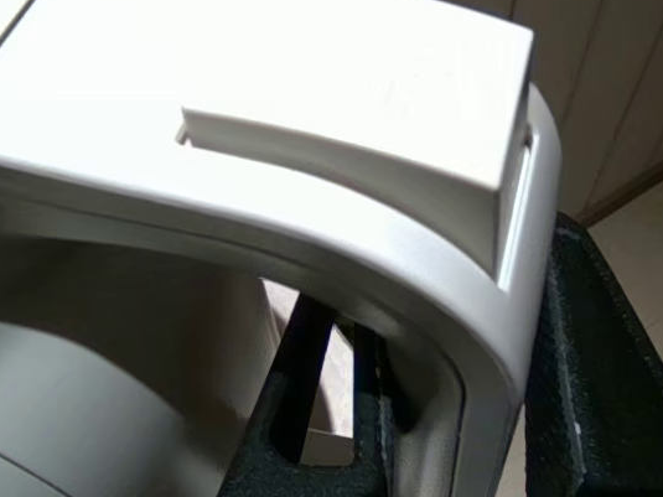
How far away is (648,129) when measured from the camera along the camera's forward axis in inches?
43.57

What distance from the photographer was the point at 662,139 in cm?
117.0

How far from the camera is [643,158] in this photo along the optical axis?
1.19 metres

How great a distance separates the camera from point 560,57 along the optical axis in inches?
31.81

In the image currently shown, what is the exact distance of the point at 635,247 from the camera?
1.20 metres

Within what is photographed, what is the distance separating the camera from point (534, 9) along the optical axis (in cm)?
71.3
